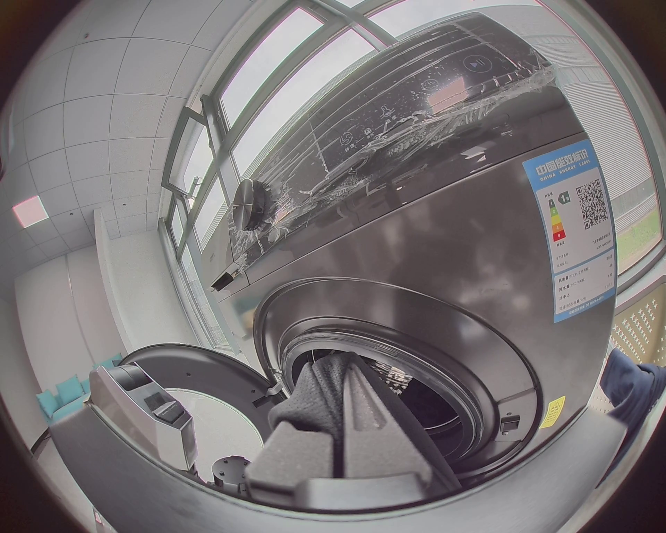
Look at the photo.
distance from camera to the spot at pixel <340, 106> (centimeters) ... 11.2
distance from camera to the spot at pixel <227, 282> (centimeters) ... 29.4
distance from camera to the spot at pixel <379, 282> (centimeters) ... 13.9
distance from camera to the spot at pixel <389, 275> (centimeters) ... 13.2
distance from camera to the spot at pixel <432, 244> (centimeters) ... 10.9
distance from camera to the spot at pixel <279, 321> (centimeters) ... 24.8
